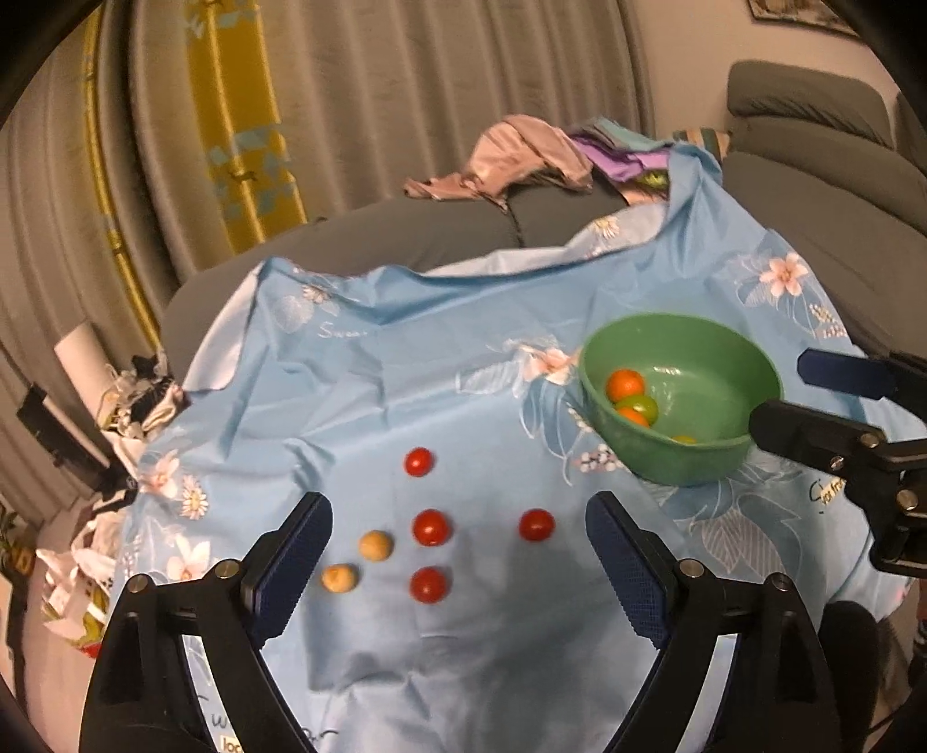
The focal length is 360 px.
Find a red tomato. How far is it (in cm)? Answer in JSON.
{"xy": [429, 526], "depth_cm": 26.7}
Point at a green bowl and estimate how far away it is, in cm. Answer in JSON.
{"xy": [703, 372], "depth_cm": 34.3}
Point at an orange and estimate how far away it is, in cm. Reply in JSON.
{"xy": [626, 383], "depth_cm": 33.9}
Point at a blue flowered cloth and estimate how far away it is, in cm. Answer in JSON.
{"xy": [317, 380], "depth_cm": 48.1}
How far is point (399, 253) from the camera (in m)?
0.60
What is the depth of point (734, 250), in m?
0.54
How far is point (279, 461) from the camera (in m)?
0.34
